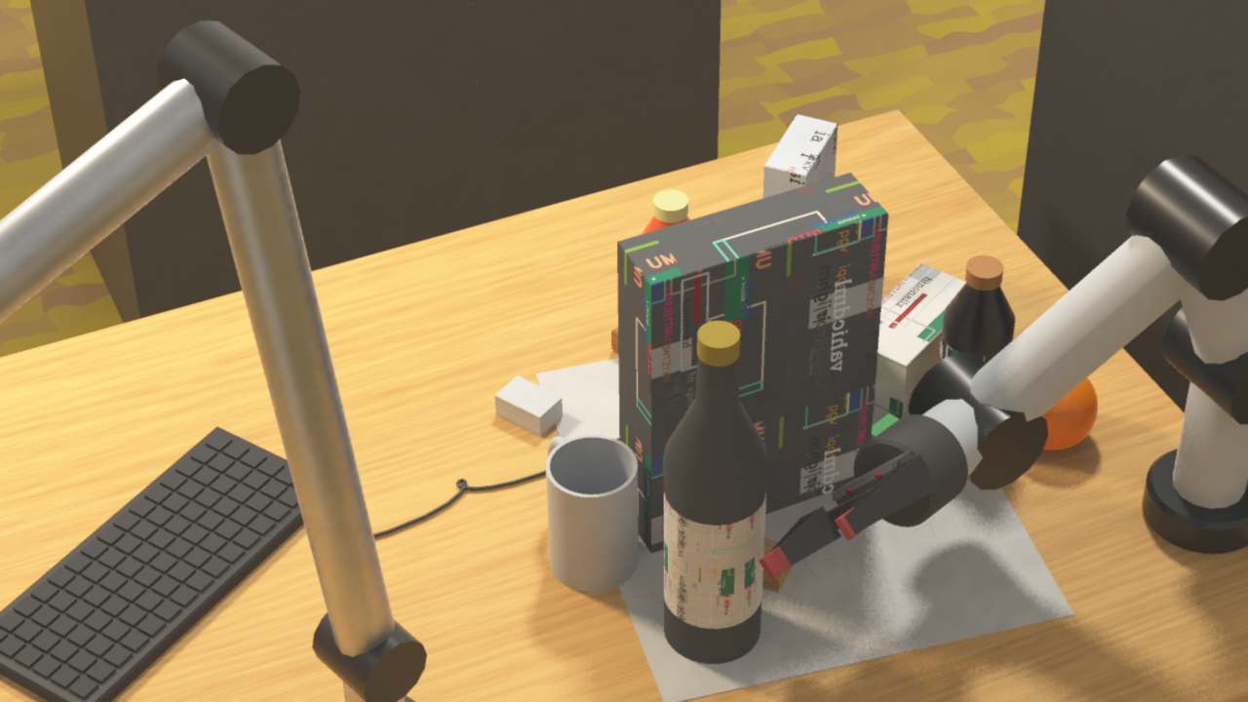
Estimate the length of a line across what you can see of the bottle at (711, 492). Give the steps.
Actual span: about 7.4 cm
Endpoints: (664, 492), (765, 492)
Span in pixels = 765 - 664 = 101 px
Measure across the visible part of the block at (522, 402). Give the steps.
Actual span: about 5.6 cm
Endpoints: (499, 391), (557, 419)
Span in pixels = sqrt((557 - 499)^2 + (419 - 391)^2) = 64 px
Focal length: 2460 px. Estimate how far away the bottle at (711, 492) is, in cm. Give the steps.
Depth = focal length * actual span / span in pixels = 2460 * 7.4 / 101 = 180.2 cm
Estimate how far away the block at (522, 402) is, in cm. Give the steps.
Depth = focal length * actual span / span in pixels = 2460 * 5.6 / 64 = 215.2 cm
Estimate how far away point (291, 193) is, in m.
1.46
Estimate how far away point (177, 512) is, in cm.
201.2
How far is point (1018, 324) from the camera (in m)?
2.21
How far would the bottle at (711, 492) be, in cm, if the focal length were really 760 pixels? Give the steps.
Depth = focal length * actual span / span in pixels = 760 * 7.4 / 101 = 55.7 cm
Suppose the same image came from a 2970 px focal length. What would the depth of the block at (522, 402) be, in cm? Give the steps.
Depth = focal length * actual span / span in pixels = 2970 * 5.6 / 64 = 259.9 cm
